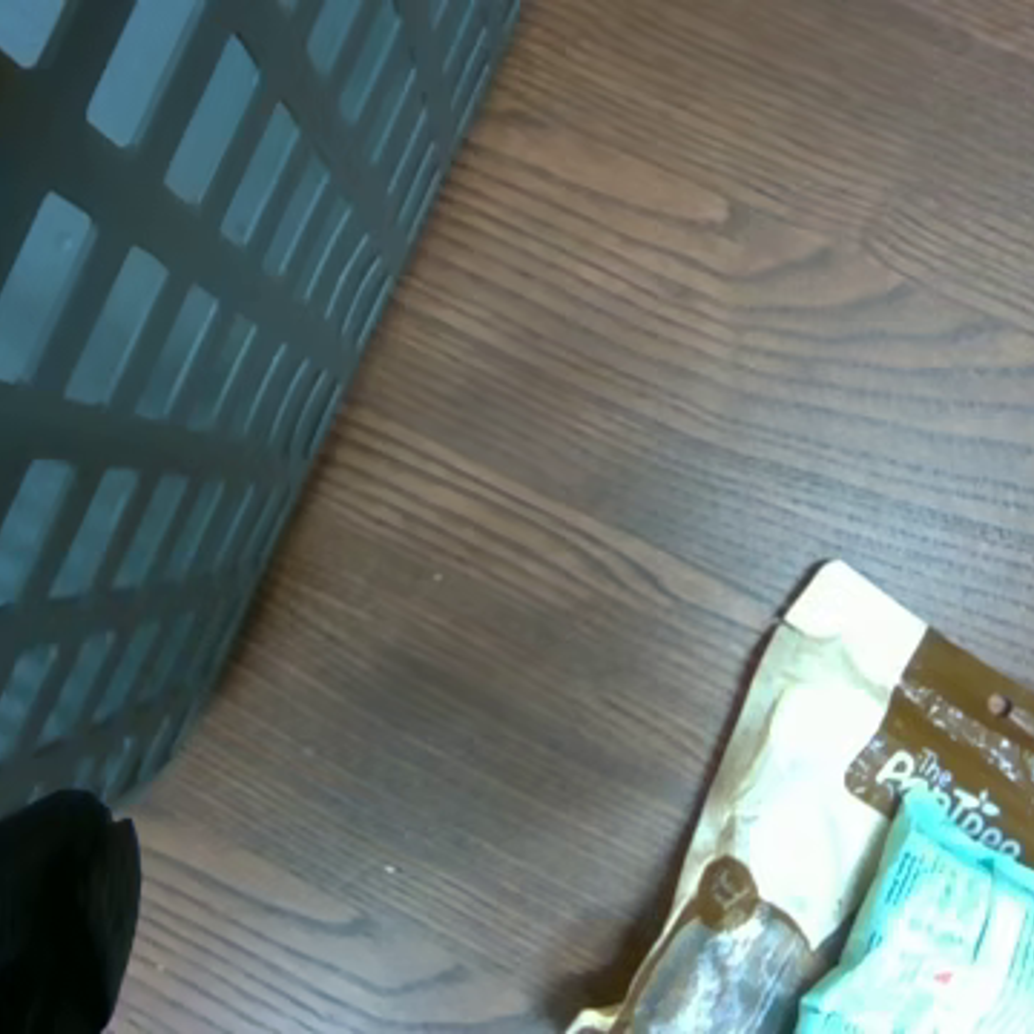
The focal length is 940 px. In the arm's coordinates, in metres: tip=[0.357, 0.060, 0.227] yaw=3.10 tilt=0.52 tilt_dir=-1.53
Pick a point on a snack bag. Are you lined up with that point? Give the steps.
Snack bag: pixel (883, 719)
Where the gripper would land: (598, 654)
Error right in the image ≈ 0.096 m
Error up in the image ≈ -0.019 m
Image right, in the arm's axes = (cos(yaw), sin(yaw)) = (cos(3.10), sin(3.10)) = (-0.999, 0.042)
Image up, in the arm's axes = (-sin(yaw), cos(yaw)) = (-0.042, -0.999)
Move = error right × image right + error up × image up = 0.096 × (-0.999, 0.042) + (-0.019) × (-0.042, -0.999) = (-0.095, 0.023) m
Target = tip + move = (0.357, 0.060) + (-0.095, 0.023) = (0.262, 0.083) m
Length of the move = √((-0.095)² + 0.023²) = 0.098 m
Lined up (within 0.02 m)? 0.098 ≥ 0.02, so no
